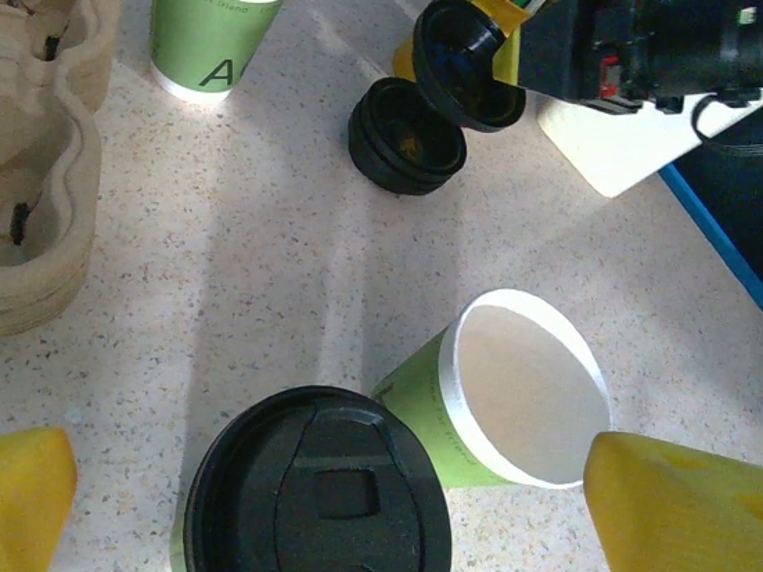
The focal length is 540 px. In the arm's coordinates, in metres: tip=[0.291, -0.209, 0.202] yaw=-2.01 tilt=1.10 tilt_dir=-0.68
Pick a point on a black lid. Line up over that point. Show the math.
Black lid: at (315, 499)
Spot straight below the gripper: (210, 517)
Offset right in the picture ~ 0.029 m
Offset up in the picture ~ 0.006 m
Picture right, in the arm's axes = (cos(yaw), sin(yaw)) = (cos(-2.01), sin(-2.01)) = (-0.425, -0.905)
Picture up, in the arm's axes = (-sin(yaw), cos(yaw)) = (0.905, -0.425)
Move = offset right * picture right + offset up * picture up = 0.029 * (-0.425, -0.905) + 0.006 * (0.905, -0.425) = (-0.007, -0.029) m
Goal = tip + move = (0.291, -0.209) + (-0.007, -0.029) = (0.284, -0.238) m
Length of the move = sqrt((-0.007)**2 + (-0.029)**2) = 0.030 m
Lined up before the move (within 0.02 m)? 0.030 >= 0.02, so no
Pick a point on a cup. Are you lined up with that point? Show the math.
Cup: at (503, 398)
Spot straight below the gripper: (210, 517)
Offset right in the picture ~ 0.124 m
Offset up in the picture ~ 0.057 m
Picture right, in the arm's axes = (cos(yaw), sin(yaw)) = (cos(-2.01), sin(-2.01)) = (-0.425, -0.905)
Picture up, in the arm's axes = (-sin(yaw), cos(yaw)) = (0.905, -0.425)
Move = offset right * picture right + offset up * picture up = 0.124 * (-0.425, -0.905) + 0.057 * (0.905, -0.425) = (-0.001, -0.136) m
Goal = tip + move = (0.291, -0.209) + (-0.001, -0.136) = (0.290, -0.345) m
Length of the move = sqrt((-0.001)**2 + (-0.136)**2) = 0.136 m
Lined up (within 0.02 m)? 0.136 >= 0.02, so no
